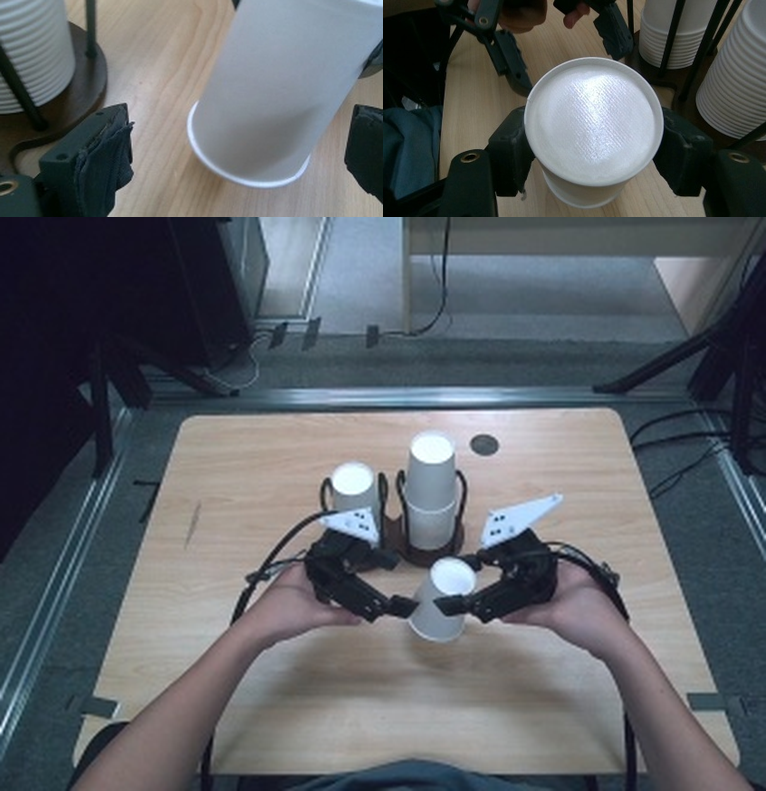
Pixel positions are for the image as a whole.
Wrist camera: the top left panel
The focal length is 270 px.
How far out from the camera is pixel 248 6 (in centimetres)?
10.5

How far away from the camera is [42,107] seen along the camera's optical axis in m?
0.177

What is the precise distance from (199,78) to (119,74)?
65 millimetres

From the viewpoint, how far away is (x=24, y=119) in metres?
0.170

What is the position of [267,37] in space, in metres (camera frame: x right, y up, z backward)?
(0.028, 0.026, -0.100)

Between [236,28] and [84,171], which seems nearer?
[84,171]

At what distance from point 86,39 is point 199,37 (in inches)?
3.99

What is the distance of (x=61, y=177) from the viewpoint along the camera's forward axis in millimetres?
64

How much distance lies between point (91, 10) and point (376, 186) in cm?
17.3

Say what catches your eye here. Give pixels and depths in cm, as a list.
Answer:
- bench (159,40): 24.7 cm
- cup (284,78): 10.2 cm

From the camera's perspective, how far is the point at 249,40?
4.18 inches

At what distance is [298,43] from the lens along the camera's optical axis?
0.310 feet

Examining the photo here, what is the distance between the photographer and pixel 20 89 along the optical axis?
0.446 feet

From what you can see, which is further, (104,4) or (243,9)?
(104,4)

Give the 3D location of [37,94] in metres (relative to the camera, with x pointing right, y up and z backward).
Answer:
(-0.091, 0.008, -0.168)

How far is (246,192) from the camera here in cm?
18.9

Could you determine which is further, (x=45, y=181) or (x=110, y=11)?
(x=110, y=11)

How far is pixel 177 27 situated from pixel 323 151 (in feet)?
0.570
